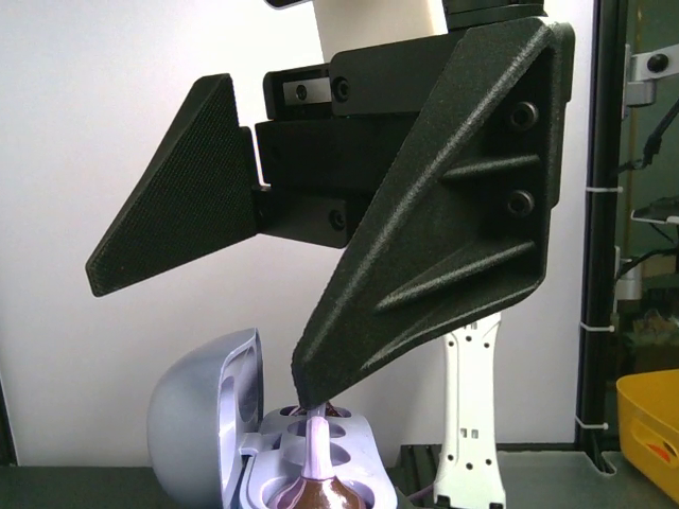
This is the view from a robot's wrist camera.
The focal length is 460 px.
**Question:** Which has the larger depth value, the surface at [529, 387] or the surface at [625, 57]?
**Answer:** the surface at [529, 387]

**Question:** What distance is the surface at [435, 167] from the camera at in centimetres?
**Answer:** approximately 10.0 cm

**Question:** Is the surface at [85, 65] more than 100 cm from where the picture was taken? (yes/no)
**Answer:** no

**Question:** how far away is the surface at [46, 470] from the camera in this shot
Answer in centimetres.
**Answer:** approximately 75.2 cm

